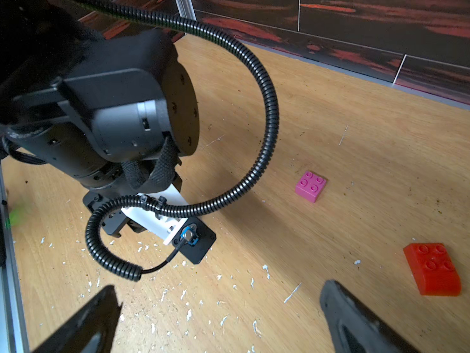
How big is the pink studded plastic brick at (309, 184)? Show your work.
Physical size ~ 3.7 cm
Opposite edges: (303, 197), (316, 174)
Size in pixels = sqrt((316 - 303)**2 + (197 - 174)**2) = 26 px
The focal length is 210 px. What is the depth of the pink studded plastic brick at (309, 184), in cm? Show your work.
Distance = focal length * physical size / size in pixels = 210 * 3.7 / 26 = 29.9 cm
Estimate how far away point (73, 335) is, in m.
0.073
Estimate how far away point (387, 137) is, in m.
0.349
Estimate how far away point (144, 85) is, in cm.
11.4
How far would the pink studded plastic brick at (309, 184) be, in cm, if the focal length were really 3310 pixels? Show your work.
Distance = focal length * physical size / size in pixels = 3310 * 3.7 / 26 = 471.0 cm
